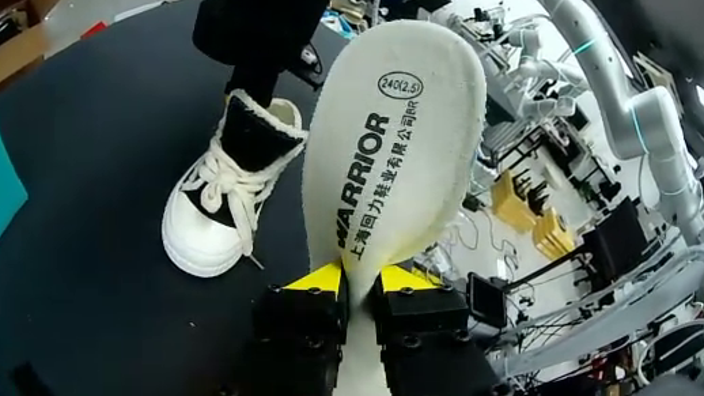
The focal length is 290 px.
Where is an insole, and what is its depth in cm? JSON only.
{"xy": [394, 150], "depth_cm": 9.8}
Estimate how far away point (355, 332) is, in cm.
10.0
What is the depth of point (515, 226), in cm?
221.8
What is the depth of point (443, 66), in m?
0.094
